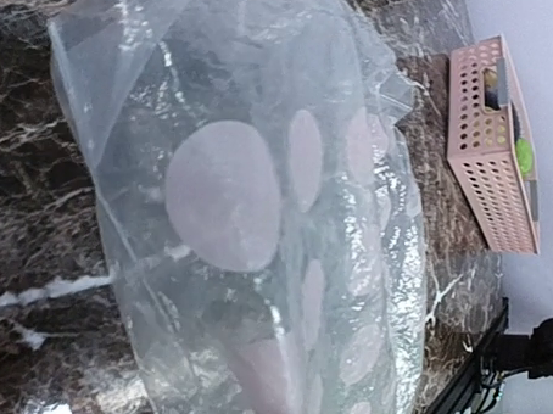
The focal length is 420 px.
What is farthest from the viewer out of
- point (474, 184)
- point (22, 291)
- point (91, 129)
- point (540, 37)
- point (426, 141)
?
point (540, 37)

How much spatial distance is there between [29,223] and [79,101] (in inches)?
1.77

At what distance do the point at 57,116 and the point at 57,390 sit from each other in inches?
3.67

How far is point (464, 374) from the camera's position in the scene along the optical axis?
0.48m

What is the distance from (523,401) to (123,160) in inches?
37.22

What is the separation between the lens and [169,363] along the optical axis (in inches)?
5.81

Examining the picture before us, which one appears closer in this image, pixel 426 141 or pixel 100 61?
pixel 100 61

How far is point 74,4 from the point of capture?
0.434ft

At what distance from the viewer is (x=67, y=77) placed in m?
0.13

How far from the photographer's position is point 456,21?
0.61m

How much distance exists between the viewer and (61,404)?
118mm

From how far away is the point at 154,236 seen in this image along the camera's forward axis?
146 millimetres

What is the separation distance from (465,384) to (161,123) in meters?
0.52

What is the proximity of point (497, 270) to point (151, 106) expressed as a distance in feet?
2.33

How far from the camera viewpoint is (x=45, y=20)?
124 millimetres

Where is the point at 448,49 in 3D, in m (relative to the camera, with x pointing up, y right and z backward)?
(0.227, 0.247, -0.537)

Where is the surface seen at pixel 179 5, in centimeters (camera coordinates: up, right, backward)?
(8.4, -4.0, -15.7)

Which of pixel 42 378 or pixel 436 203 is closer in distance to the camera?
pixel 42 378

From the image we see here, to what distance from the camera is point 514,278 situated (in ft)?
2.47

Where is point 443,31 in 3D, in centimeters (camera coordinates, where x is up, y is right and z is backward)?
(25.4, 24.0, -53.3)

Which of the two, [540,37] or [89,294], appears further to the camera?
[540,37]

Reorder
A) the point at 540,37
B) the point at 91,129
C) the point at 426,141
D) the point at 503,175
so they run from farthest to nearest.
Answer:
the point at 540,37 → the point at 503,175 → the point at 426,141 → the point at 91,129
